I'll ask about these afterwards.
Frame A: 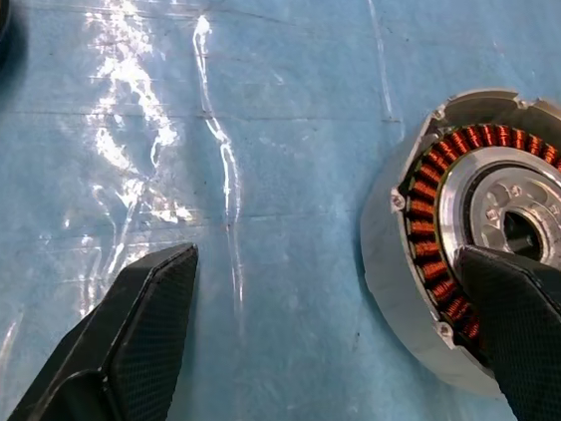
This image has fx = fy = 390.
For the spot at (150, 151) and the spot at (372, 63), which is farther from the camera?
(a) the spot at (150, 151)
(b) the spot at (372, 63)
(b) the spot at (372, 63)
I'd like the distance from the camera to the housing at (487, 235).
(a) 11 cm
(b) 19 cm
(a) 11 cm
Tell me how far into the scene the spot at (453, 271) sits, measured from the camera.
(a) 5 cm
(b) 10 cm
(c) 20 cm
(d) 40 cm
(b) 10 cm
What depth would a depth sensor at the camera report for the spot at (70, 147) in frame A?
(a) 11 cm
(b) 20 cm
(a) 11 cm
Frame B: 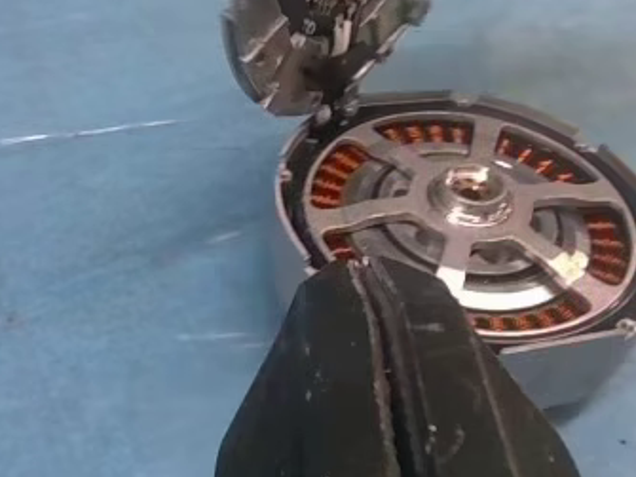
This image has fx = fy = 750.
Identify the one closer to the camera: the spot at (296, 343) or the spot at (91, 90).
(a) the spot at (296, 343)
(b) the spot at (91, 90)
(a) the spot at (296, 343)
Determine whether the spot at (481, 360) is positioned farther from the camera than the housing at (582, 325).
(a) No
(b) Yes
(a) No
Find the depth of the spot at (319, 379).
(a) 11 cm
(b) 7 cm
(b) 7 cm
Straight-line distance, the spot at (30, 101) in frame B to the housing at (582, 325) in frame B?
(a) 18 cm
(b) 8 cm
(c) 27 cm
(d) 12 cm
(a) 18 cm
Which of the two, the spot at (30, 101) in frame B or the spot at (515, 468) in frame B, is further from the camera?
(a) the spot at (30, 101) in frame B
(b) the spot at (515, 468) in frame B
(a) the spot at (30, 101) in frame B
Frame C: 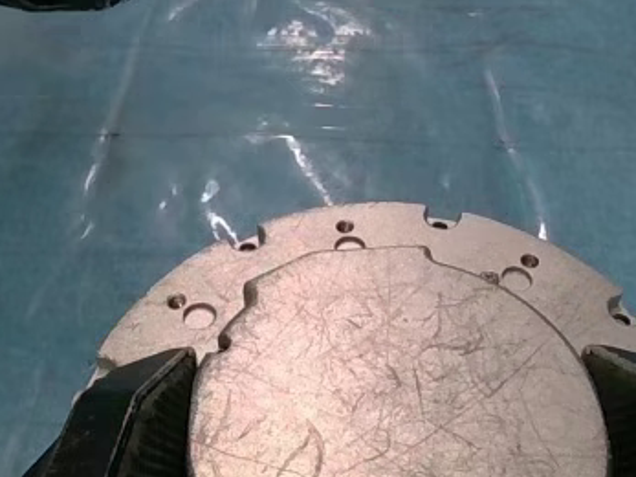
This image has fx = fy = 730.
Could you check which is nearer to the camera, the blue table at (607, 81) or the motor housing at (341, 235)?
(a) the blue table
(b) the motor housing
(b) the motor housing
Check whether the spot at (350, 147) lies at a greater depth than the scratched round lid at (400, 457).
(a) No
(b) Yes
(b) Yes
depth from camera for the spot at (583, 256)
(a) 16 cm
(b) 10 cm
(a) 16 cm
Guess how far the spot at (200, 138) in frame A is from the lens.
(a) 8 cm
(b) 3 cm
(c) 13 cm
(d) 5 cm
(c) 13 cm
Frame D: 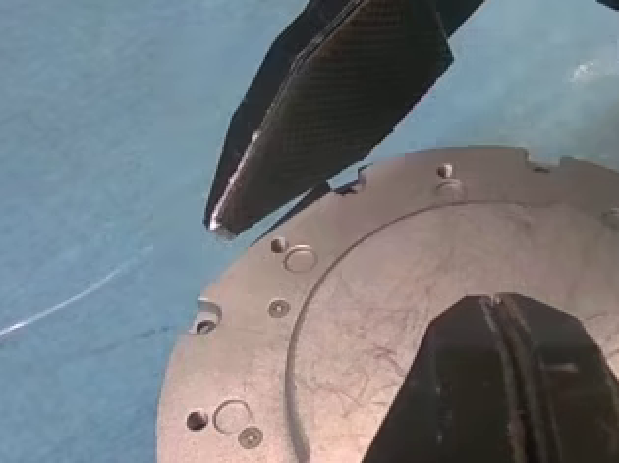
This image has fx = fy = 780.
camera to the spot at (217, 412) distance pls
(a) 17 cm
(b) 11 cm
(b) 11 cm
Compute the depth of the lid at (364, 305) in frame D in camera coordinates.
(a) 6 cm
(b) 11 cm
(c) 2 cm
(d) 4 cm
(b) 11 cm
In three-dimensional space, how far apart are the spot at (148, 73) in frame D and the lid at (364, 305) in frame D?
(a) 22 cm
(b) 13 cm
(b) 13 cm
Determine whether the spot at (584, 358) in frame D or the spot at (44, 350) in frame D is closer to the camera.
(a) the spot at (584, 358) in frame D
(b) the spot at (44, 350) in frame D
(a) the spot at (584, 358) in frame D
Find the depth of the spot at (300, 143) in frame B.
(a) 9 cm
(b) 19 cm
(b) 19 cm
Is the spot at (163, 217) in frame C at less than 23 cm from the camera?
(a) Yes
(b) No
(a) Yes
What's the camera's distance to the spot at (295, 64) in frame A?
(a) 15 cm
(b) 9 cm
(a) 15 cm
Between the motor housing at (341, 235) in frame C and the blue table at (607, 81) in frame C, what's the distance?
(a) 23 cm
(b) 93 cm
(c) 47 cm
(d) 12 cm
(d) 12 cm
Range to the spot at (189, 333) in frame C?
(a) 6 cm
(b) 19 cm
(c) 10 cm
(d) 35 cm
(c) 10 cm
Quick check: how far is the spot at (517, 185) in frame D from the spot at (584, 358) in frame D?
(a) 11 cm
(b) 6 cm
(b) 6 cm
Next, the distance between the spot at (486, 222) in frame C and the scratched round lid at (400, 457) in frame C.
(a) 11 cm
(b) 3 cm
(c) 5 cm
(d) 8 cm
(c) 5 cm
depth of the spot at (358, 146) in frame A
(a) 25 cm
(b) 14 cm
(b) 14 cm
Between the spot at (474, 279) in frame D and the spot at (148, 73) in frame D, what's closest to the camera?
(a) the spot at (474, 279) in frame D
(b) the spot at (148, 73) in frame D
(a) the spot at (474, 279) in frame D
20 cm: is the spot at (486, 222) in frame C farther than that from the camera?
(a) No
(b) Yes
(a) No
